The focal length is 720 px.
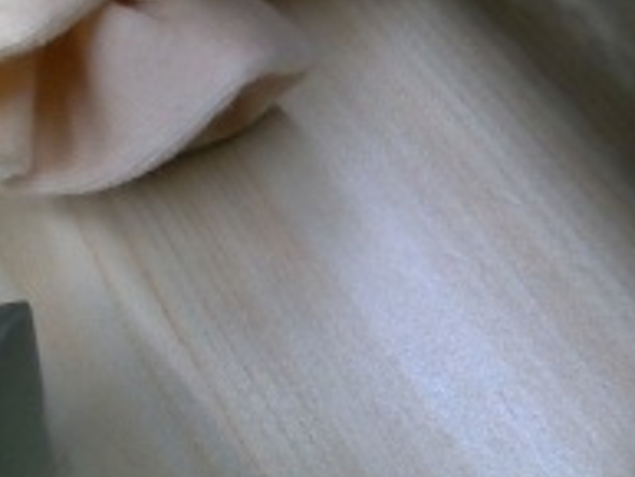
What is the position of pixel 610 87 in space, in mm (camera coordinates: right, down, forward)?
(47, -24, 116)

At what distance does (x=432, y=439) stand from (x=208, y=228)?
4.5cm

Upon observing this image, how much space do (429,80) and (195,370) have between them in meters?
0.060

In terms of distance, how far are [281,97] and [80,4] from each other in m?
0.037

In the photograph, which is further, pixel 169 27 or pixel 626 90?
pixel 626 90

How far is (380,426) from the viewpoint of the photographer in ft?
0.314

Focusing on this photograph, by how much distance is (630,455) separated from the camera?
93mm

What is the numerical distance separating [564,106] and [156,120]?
0.064 meters

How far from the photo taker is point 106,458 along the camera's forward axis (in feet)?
0.312

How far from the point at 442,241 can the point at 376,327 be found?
0.055ft

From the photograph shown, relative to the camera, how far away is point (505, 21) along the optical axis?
0.123 metres

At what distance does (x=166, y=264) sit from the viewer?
106 millimetres

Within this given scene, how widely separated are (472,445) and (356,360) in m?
0.019

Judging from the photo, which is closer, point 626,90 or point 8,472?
point 8,472

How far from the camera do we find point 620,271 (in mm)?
104

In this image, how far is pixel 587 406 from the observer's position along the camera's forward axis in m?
0.096

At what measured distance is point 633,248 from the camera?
0.105 meters

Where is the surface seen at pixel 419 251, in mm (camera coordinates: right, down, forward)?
(15, 2, 106)

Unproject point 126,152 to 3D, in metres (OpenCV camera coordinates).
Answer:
(-0.026, -0.011, 0.098)

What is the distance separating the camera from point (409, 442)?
94mm
